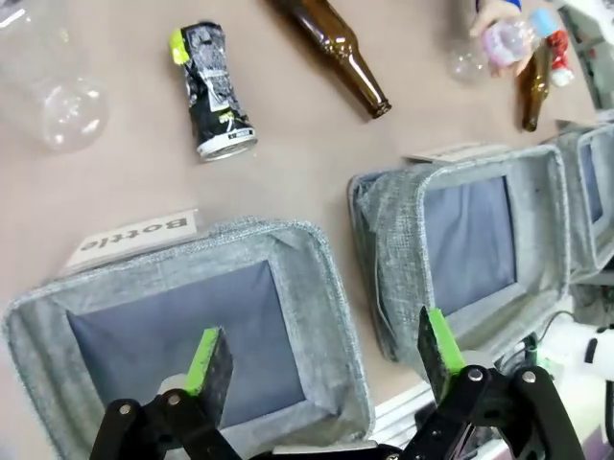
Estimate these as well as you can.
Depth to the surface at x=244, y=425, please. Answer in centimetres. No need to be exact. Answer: 32 cm.
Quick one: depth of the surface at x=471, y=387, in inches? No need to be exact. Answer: 3 in.
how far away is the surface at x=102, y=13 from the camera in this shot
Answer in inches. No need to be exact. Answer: 11 in.
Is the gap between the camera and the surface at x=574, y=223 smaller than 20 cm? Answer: No.
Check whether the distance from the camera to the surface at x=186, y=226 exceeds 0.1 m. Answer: Yes.
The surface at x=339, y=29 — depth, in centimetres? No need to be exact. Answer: 32 cm.
